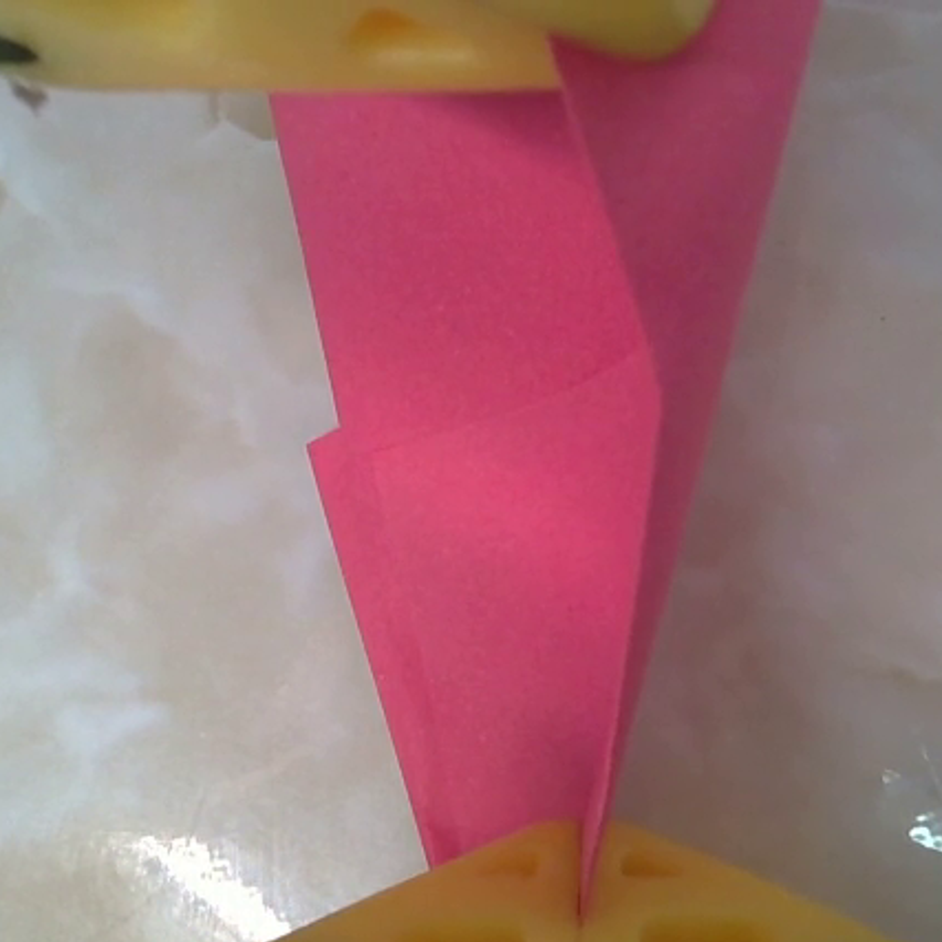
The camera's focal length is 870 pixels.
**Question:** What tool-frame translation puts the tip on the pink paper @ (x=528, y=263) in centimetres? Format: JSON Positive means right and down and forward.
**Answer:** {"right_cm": -0.7, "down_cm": -5.7, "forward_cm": 3.8}

